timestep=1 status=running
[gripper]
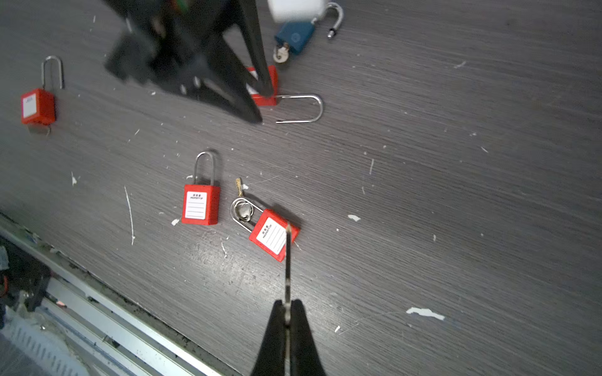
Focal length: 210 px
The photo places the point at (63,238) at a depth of 32.1cm.
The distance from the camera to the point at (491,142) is 21.4cm.
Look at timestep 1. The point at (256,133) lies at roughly 26.8cm from the camera.
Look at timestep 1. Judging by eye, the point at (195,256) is 27.2cm from the camera.
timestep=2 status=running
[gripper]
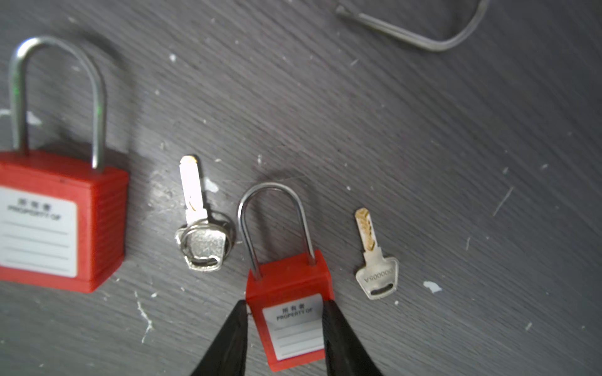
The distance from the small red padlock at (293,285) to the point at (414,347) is 10.6cm.
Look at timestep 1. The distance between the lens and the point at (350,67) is 25.0cm.
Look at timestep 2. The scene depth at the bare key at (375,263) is 11.3cm.
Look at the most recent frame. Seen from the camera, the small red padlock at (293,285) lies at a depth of 9.1cm.
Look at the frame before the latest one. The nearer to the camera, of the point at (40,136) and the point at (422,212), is the point at (422,212).
